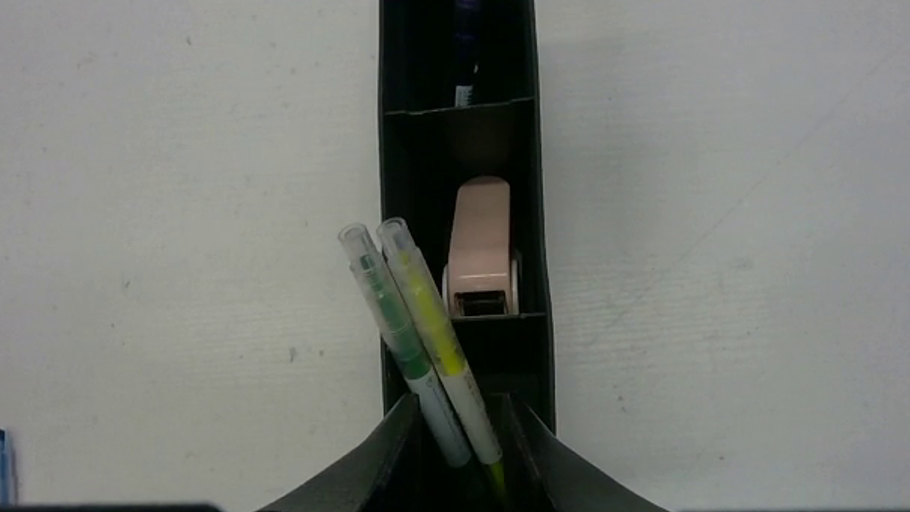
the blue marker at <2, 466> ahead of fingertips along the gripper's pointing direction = 5cm
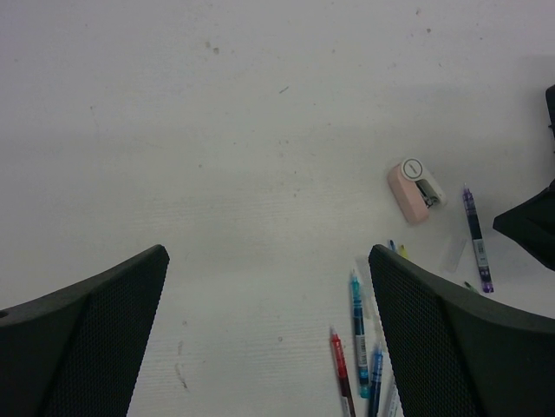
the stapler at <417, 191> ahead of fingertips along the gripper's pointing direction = 17cm
